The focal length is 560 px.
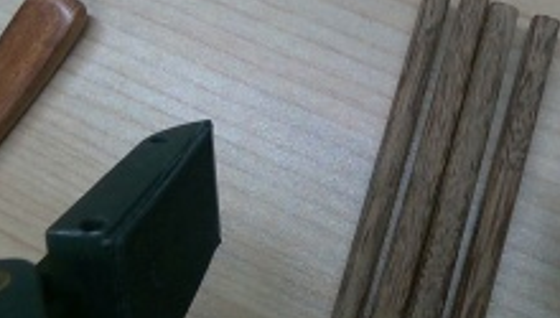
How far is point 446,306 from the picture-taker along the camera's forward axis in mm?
109

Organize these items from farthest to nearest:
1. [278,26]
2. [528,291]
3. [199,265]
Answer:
[278,26] → [528,291] → [199,265]

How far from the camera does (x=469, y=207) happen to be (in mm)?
112

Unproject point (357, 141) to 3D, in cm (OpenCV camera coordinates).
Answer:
(1.8, -0.4, 12.6)

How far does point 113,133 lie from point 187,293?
66mm

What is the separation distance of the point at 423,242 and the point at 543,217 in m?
0.027

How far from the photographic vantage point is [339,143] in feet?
0.415

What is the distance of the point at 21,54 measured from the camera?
14.3cm

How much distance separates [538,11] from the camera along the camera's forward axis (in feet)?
0.415

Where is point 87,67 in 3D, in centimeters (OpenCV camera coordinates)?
(-4.7, -2.3, 14.6)

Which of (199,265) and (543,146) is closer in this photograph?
(199,265)

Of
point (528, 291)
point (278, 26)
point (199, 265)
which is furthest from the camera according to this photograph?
point (278, 26)

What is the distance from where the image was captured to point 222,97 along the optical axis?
0.446 ft

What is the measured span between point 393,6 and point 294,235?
61 mm

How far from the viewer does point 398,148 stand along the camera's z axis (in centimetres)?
11.8

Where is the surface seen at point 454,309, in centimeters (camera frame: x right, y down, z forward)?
(3.5, 3.0, 10.8)

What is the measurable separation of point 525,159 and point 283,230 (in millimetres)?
55

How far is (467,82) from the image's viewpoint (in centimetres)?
11.9

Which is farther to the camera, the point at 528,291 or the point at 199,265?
the point at 528,291

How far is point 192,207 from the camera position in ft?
0.275

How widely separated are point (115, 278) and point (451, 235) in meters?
0.070

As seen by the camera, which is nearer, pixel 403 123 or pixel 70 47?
pixel 403 123
